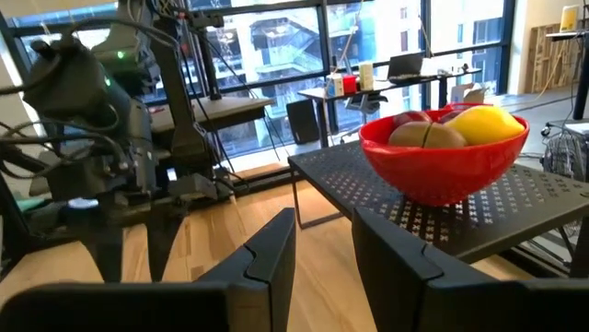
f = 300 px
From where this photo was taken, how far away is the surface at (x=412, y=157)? 236 millimetres
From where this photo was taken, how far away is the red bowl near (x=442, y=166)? 236 millimetres
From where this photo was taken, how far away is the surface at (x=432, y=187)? 257 millimetres
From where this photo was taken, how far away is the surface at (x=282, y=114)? 3753 millimetres
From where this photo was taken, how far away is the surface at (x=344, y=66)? 3658 millimetres
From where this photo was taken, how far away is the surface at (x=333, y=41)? 3619 millimetres
